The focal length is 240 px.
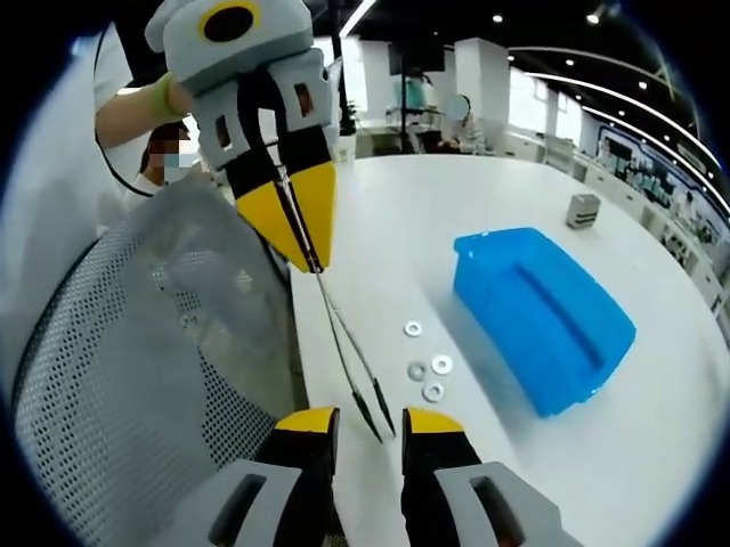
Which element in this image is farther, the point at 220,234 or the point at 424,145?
the point at 424,145

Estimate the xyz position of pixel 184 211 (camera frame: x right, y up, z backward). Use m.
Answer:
(-0.158, 0.069, -0.155)

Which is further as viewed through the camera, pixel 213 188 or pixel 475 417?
pixel 213 188

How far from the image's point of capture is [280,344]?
0.203 metres

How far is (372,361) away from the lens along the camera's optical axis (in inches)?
7.02

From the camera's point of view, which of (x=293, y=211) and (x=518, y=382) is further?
(x=518, y=382)

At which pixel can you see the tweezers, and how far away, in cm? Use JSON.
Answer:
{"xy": [380, 394], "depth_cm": 15.7}

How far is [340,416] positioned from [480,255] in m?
0.188

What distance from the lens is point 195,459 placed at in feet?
0.277

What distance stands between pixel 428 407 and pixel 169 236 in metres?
0.231

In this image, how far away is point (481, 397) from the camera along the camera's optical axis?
5.86 inches

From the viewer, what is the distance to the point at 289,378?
189 millimetres

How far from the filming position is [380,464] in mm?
122

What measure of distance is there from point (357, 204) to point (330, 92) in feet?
1.013

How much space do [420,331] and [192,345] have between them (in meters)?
0.175

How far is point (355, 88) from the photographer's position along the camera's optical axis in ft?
10.006

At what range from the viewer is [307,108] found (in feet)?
0.286

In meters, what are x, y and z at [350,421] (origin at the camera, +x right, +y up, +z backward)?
(-0.012, -0.087, -0.145)
